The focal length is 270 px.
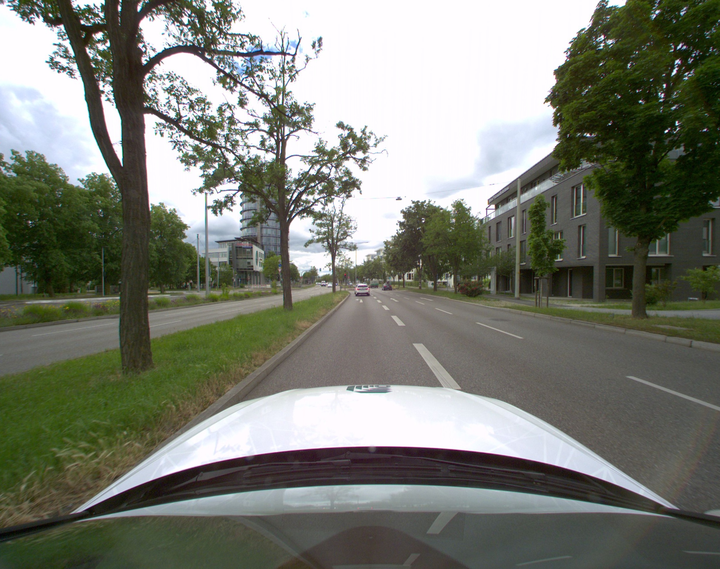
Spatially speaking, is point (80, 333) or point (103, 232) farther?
point (103, 232)

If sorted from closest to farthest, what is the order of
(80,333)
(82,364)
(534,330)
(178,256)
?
(82,364)
(534,330)
(80,333)
(178,256)

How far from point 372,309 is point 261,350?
11087 mm

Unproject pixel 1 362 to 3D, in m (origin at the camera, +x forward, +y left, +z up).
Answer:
(5.99, 8.08, -1.74)

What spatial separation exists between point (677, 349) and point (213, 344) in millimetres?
10280

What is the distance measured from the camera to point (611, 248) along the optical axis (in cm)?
2009

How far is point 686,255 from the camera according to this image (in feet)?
64.7

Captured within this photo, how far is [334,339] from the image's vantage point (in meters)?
7.38

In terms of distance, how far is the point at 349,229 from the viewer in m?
31.4

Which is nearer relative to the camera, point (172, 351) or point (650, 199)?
point (172, 351)

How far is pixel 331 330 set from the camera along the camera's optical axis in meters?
8.79

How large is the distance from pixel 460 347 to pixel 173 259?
48927 millimetres

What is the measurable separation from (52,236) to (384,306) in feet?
116

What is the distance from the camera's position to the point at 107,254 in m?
33.6

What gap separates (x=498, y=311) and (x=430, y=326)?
20.4 ft

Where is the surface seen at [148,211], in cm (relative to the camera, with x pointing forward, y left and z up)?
(436, 351, 114)

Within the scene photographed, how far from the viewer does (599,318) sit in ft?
30.9

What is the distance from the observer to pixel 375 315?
13217mm

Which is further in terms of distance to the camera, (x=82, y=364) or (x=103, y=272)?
(x=103, y=272)

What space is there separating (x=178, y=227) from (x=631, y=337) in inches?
2076

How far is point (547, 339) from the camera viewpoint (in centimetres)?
716

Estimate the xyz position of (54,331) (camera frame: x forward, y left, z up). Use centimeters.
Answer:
(1087, 1254, -193)

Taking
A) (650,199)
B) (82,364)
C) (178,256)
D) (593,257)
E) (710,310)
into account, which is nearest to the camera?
(82,364)
